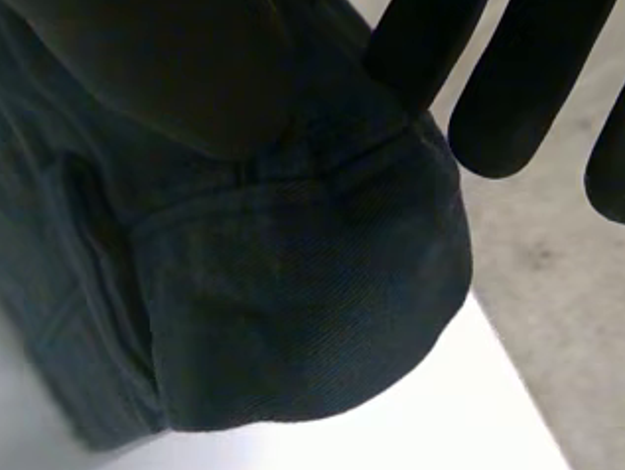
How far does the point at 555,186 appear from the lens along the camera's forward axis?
661 millimetres

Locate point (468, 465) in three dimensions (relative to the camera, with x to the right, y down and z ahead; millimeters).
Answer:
(111, 163, 550)

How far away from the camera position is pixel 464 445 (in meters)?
0.558

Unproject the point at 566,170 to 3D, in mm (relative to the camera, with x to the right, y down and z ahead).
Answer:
(221, -56, 654)

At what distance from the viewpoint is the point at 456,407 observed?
0.580 meters

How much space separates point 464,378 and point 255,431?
247 mm

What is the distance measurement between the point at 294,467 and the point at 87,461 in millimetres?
123

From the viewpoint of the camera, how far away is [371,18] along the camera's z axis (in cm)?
75.0

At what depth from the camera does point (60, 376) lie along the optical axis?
1.109 feet

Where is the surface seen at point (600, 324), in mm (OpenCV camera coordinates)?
(247, 77, 648)

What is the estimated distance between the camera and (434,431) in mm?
540

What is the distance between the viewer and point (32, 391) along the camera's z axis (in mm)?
339

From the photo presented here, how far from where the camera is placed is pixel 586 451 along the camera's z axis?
2.179ft

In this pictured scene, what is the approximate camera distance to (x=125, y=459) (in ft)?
1.157
